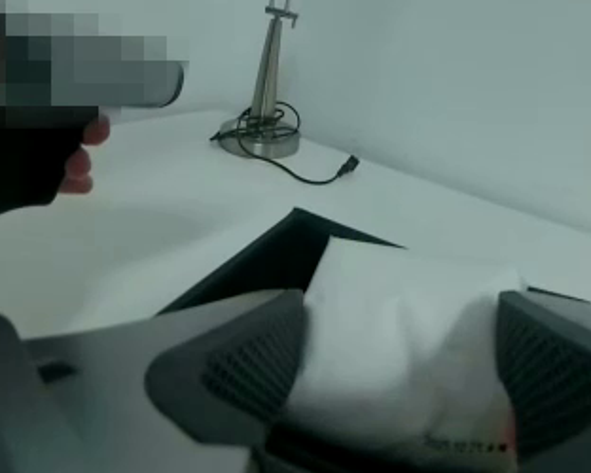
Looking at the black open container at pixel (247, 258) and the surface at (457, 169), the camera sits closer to the black open container at pixel (247, 258).
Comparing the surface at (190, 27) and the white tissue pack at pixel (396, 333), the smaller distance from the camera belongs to the white tissue pack at pixel (396, 333).
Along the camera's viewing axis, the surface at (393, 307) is 10 cm out.
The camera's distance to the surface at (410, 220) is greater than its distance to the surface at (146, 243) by 6 cm.
